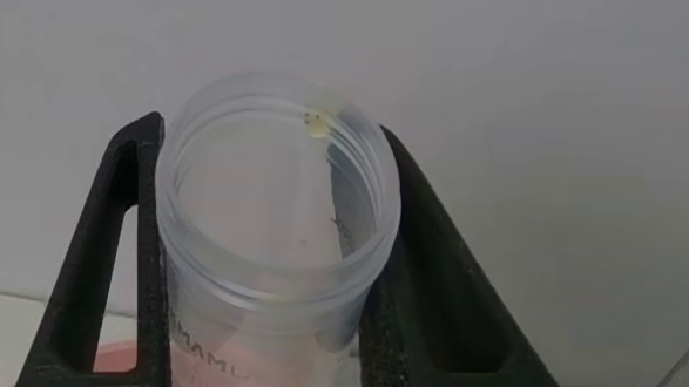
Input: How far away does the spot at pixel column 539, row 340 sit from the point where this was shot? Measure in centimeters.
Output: 36.6 cm
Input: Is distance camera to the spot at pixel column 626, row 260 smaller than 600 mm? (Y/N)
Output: Y
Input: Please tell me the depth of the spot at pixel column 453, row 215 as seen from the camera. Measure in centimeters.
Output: 31.1 cm
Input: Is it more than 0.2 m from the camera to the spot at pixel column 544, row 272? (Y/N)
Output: Y
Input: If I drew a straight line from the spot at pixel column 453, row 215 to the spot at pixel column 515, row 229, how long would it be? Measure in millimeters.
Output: 25 mm
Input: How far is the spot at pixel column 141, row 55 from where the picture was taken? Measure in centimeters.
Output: 25.2 cm
